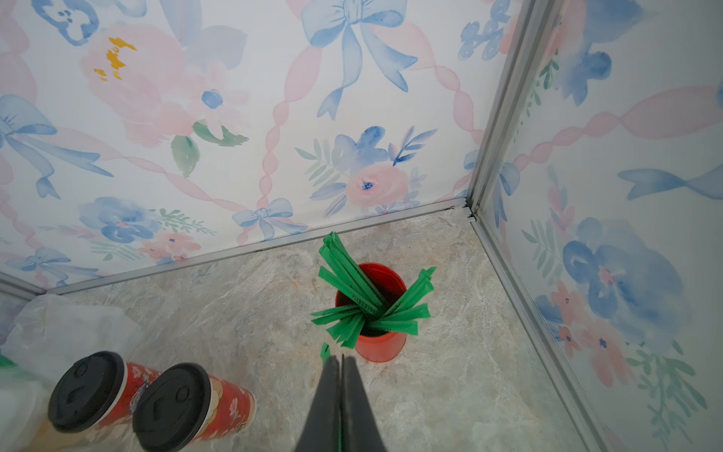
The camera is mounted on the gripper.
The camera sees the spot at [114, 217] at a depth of 0.55 m.
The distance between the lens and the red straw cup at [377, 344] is 0.36 m.
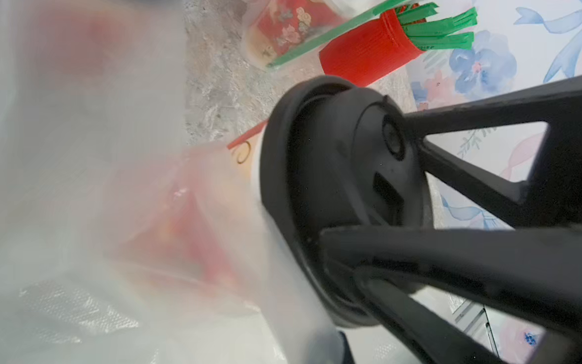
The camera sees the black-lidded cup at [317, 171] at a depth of 0.11 m.
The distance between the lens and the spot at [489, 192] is 0.13 m.
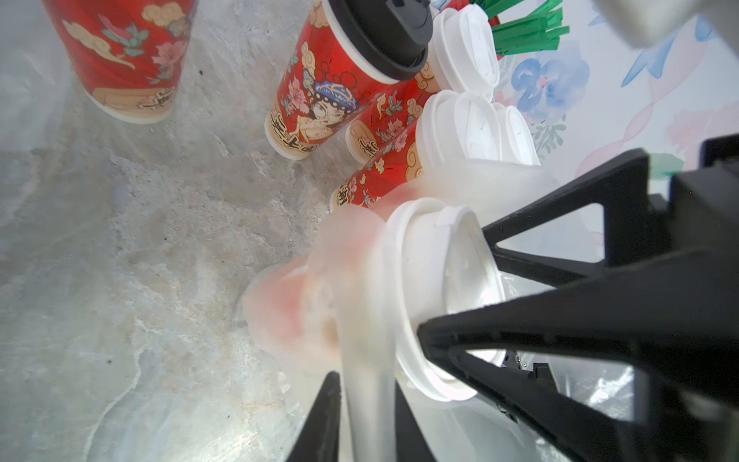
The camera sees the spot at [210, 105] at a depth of 0.26 m.
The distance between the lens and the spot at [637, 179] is 0.10 m.
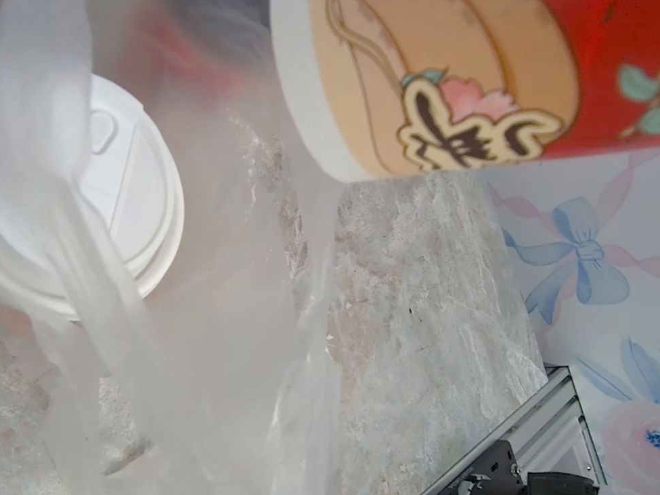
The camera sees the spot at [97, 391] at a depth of 0.29 m.
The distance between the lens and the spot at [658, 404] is 0.69 m.
